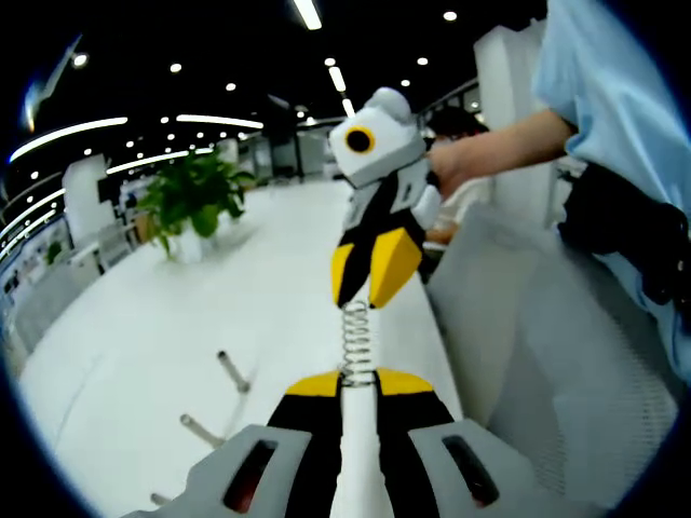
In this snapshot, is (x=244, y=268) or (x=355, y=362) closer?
(x=355, y=362)

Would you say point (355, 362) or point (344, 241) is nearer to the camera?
point (355, 362)

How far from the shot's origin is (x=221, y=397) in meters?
0.19

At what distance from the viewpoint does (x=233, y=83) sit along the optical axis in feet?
9.19

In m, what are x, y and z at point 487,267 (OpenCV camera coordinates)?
(0.161, 0.003, 0.241)

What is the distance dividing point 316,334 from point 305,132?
5.84 metres

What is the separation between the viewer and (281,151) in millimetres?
4746

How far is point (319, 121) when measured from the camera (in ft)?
16.11

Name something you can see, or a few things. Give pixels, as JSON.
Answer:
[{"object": "spring", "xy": [357, 340]}]

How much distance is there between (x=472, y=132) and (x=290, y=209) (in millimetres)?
845

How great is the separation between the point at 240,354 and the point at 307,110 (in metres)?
5.83

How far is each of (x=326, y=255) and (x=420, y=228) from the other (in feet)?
1.16

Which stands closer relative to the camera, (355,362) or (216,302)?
(355,362)

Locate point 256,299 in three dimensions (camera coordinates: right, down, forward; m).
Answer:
(-0.160, 0.059, 0.358)

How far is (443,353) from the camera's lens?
23.3cm

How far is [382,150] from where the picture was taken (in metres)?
0.18

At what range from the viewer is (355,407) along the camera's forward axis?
0.612 ft

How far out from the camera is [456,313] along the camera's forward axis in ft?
0.87
